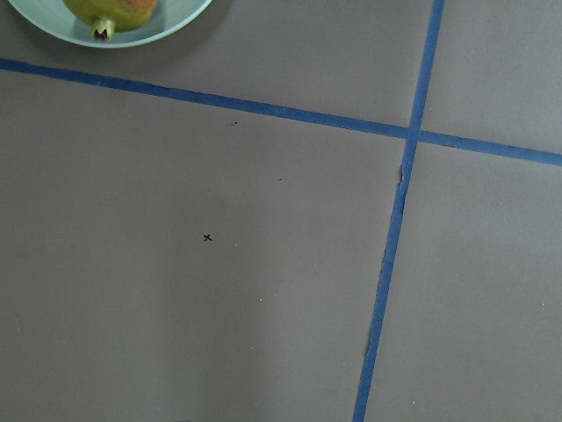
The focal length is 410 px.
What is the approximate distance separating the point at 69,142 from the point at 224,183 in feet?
0.483

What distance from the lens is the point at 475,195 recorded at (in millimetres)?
365

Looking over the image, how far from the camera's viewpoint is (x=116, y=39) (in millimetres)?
339

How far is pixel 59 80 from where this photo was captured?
371 millimetres

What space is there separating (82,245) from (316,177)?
0.742 feet

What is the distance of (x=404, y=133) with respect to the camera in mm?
364

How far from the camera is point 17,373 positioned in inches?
15.13

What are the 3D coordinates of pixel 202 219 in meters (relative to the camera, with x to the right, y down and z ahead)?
(-0.073, 0.009, 0.373)

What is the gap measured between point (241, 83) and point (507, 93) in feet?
0.776

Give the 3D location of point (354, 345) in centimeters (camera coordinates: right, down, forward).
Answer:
(6.6, 12.5, 37.4)

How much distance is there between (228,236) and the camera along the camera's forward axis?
373mm

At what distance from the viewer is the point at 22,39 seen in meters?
0.370

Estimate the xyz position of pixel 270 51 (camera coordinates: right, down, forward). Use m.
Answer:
(-0.011, -0.142, 0.364)

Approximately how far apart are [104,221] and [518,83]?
395mm

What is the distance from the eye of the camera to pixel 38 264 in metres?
0.379

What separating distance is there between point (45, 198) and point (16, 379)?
0.176m

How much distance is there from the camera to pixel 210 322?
37.7 centimetres

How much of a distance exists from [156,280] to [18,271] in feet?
0.432

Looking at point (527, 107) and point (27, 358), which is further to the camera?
point (27, 358)
